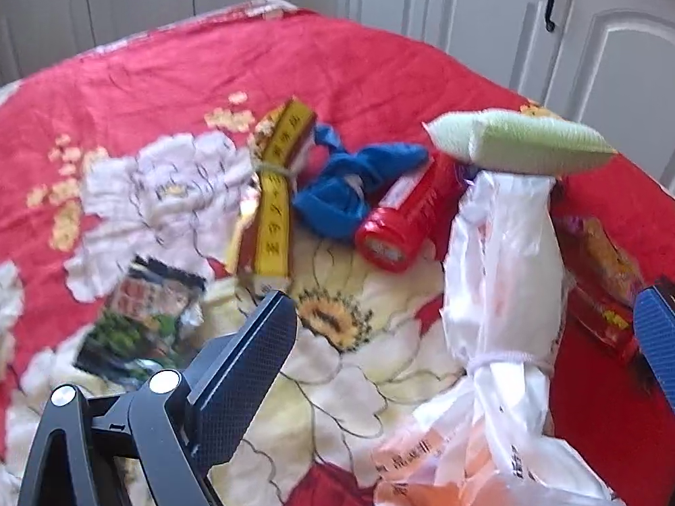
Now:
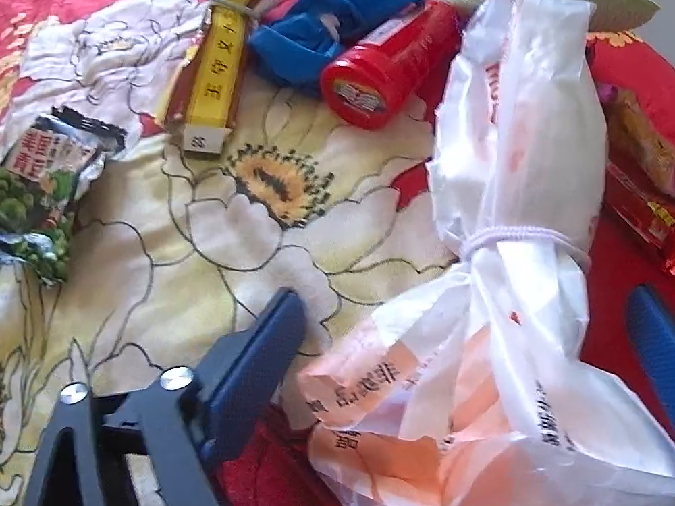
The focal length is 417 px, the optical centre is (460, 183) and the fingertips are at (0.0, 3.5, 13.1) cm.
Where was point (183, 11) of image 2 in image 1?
[224, 158]
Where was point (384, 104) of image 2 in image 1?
[404, 256]
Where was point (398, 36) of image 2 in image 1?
[410, 197]
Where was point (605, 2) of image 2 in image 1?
[567, 167]
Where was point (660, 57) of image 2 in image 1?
[632, 165]
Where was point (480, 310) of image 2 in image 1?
[479, 406]
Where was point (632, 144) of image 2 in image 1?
[595, 265]
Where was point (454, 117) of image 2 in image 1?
[457, 270]
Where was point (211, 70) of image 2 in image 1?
[268, 231]
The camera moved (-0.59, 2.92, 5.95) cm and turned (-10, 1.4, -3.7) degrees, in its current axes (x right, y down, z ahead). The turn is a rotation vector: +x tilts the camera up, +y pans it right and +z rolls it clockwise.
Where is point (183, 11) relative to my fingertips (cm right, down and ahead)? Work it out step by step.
In image 1: (224, 158)
Lens distortion: too large to triangulate
Depth ≈ 19.7 cm
Right of the camera ≈ -16.9 cm
Down from the camera ≈ -10.5 cm
From the fingertips = (right, down, depth) − fingertips = (-16.9, -10.5, 19.7) − (0.0, 3.5, 13.1) = (-16.9, -14.0, 6.6) cm
If I closed now, would that point be between the fingertips? no
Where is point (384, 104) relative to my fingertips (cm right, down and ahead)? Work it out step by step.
In image 1: (404, 256)
Lens distortion: small
Corrected for the turn = (404, 256) rotated by (10, -1.4, 3.7) degrees = (392, 179)
Disparity in y = 179 − 104 = 75 px
Pixels from centre = 179 − 183 = -4 px
Depth = (focal length × move down − pixels from centre × move ahead) ÷ disparity = (417 × 2.92 − (-4) × 5.95) ÷ 75 = (1217.64 − (-23.8)) ÷ 75 = 1241.44 ÷ 75 = 16.6 cm
Right of the camera = (x − centre x) × depth ÷ focal length = (384 − 460) × 16.6 ÷ 417 = -3.0 cm
Down from the camera = (y − centre y) × depth ÷ focal length = (104 − 183) × 16.6 ÷ 417 = -3.1 cm
From the fingertips = (right, down, depth) − fingertips = (-3.0, -3.1, 16.6) − (0.0, 3.5, 13.1) = (-3.0, -6.6, 3.5) cm
If I closed now, would that point be between the fingertips? no
